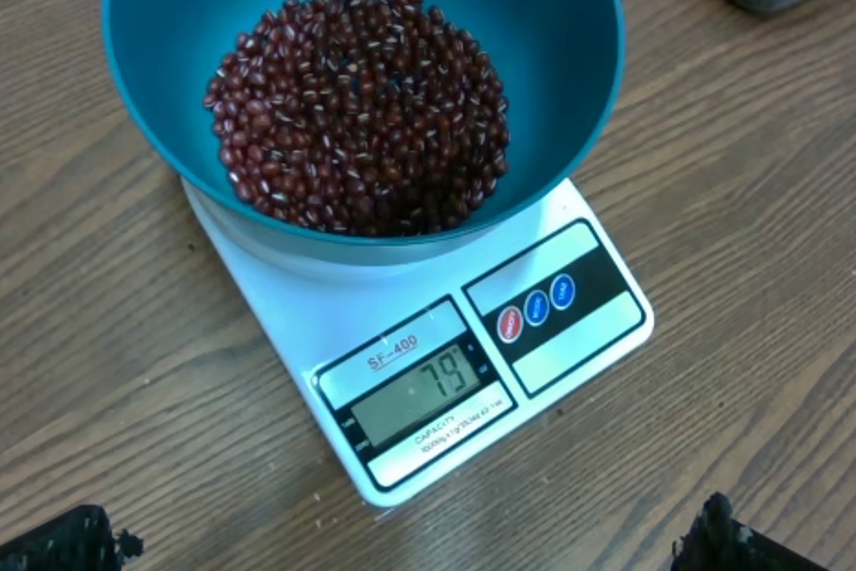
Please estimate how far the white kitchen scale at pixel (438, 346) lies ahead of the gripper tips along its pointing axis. 15.1 centimetres.
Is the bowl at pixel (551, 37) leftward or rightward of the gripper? Right.
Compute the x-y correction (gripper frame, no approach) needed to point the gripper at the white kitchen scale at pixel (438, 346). Right by 1.2 centimetres; down by 4.3 centimetres.
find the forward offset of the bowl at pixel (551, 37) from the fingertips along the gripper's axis 18.5 centimetres.
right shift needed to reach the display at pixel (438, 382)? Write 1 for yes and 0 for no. 1
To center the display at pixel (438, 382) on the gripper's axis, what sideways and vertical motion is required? Right by 1.2 centimetres; down by 5.6 centimetres.
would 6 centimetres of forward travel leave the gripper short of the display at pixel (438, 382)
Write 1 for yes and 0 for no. 1
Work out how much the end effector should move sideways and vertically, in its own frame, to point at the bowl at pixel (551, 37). Right by 5.5 centimetres; up by 7.3 centimetres.
